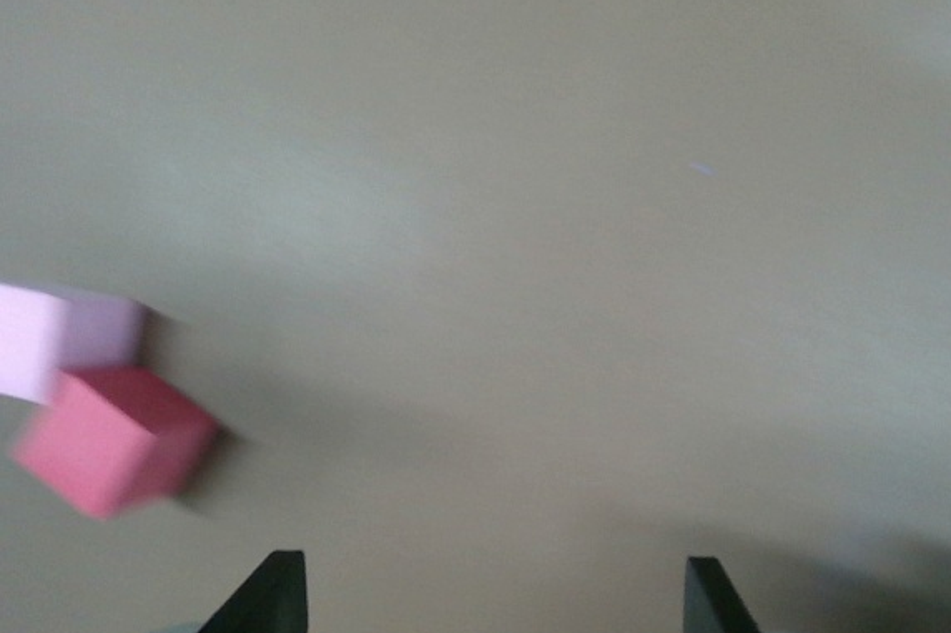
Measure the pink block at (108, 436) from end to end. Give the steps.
True span ~ 8.8 cm
Edges: (54, 400), (181, 485)
Apparent span = sqrt((181 - 54)**2 + (485 - 400)**2) = 153 px
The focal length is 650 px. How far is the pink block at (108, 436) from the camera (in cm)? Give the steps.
Distance = focal length * true span / apparent span = 650 * 8.8 / 153 = 37.4 cm
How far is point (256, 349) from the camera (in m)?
0.403
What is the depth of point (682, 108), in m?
0.380
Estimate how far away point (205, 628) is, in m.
0.117
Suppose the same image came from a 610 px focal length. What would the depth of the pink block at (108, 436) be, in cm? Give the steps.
Distance = focal length * true span / apparent span = 610 * 8.8 / 153 = 35.1 cm
